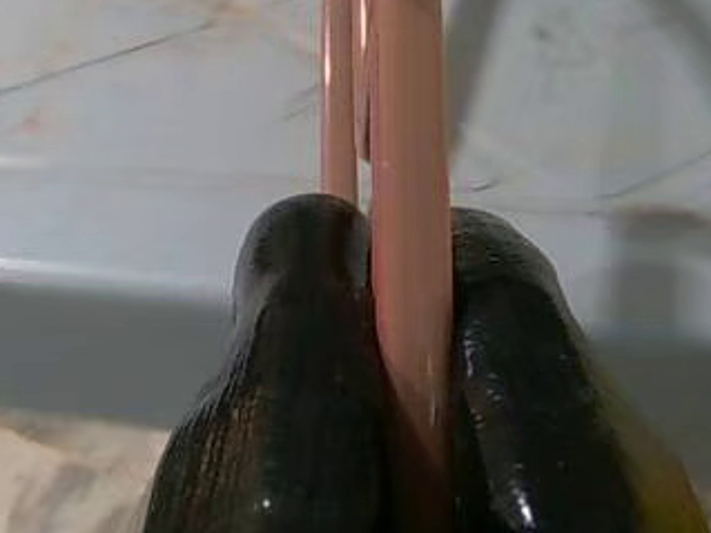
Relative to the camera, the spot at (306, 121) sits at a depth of 19.5 centimeters.
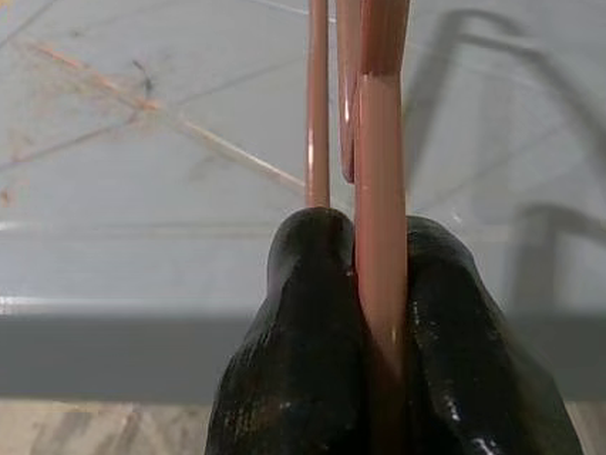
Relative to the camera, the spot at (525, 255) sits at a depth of 15.5 centimeters.
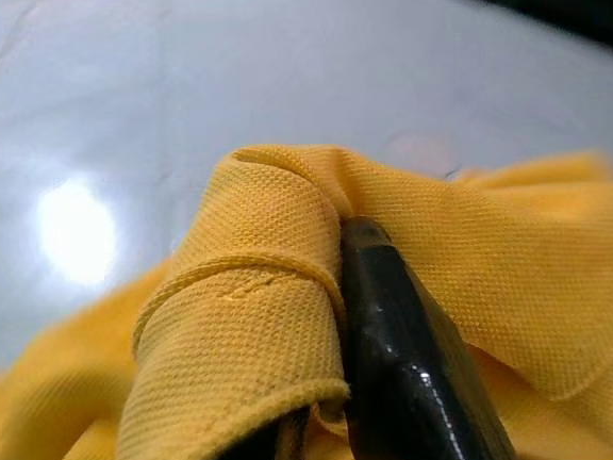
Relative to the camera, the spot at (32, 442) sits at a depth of 9.4 centimeters.
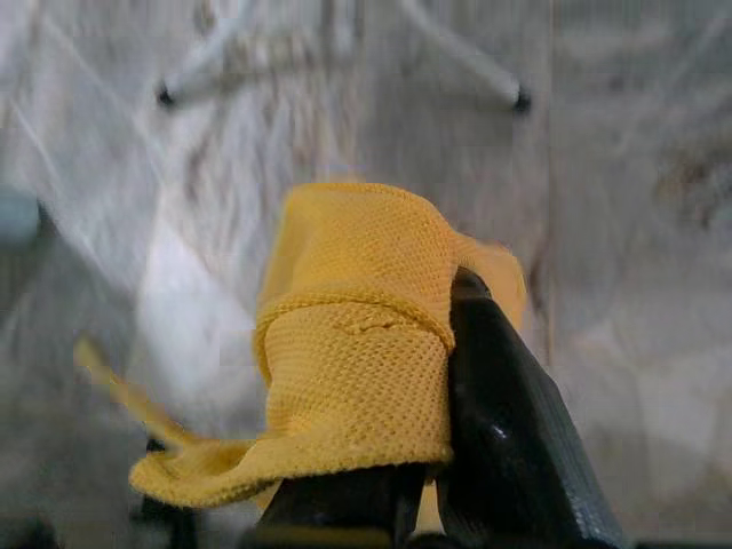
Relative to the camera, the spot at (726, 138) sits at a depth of 79.3 centimeters.
